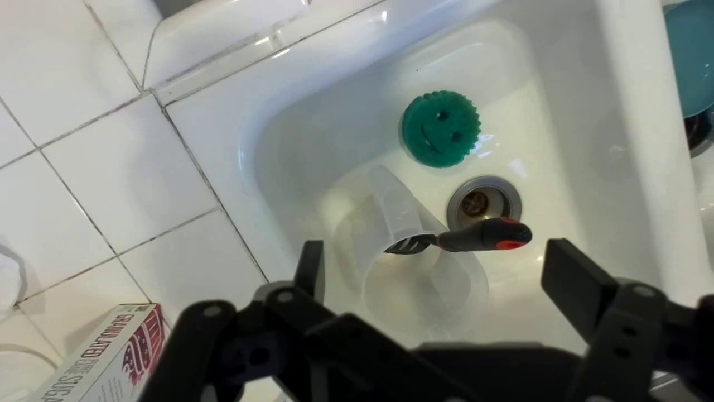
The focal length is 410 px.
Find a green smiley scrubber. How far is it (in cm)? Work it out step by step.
Pixel: (441, 129)
Opposite edges: (399, 129), (480, 129)
Span in the image = 480 - 399 = 81 px
Physical span ≈ 10.3 cm
Depth = focal length · physical span / span in the image = 410 · 10.3 / 81 = 52.1 cm
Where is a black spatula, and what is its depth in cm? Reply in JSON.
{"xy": [480, 235], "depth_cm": 29.4}
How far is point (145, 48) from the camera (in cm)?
32.7
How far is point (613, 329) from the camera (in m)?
0.092
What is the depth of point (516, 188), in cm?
58.8
